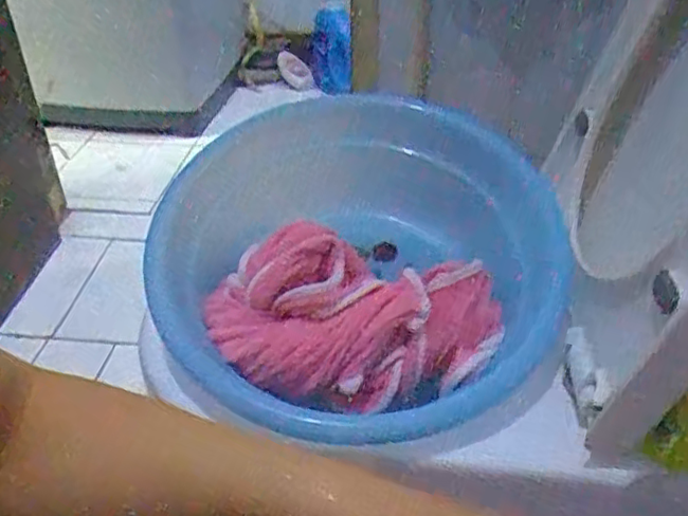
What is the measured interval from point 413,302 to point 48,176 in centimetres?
102.9

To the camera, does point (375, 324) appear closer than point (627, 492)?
No

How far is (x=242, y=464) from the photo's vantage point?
1.293 ft

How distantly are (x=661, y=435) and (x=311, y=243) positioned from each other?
32.1 cm

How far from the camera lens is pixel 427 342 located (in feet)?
1.845

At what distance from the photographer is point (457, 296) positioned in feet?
1.841

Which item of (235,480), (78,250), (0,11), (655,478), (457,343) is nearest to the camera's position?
(235,480)

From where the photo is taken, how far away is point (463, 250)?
0.735 m

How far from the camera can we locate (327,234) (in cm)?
60.0

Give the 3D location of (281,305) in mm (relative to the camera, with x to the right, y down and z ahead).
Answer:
(-55, 41, 579)

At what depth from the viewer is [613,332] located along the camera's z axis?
52.9 centimetres

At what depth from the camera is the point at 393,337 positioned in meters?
0.571

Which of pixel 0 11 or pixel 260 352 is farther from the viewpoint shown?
pixel 0 11

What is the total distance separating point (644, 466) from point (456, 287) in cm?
19.8

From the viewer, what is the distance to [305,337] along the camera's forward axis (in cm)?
58.3

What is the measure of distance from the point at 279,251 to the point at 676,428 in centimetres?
35.1

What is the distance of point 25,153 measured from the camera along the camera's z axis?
1.306 m

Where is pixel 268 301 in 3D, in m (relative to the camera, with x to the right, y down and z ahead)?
(-0.066, 0.038, 0.582)

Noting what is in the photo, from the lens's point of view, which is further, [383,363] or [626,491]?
[383,363]

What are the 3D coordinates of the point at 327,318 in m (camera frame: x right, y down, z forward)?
(-0.014, 0.053, 0.579)

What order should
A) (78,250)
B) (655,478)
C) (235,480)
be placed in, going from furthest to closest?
(78,250), (655,478), (235,480)

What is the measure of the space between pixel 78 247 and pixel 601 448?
1130 mm
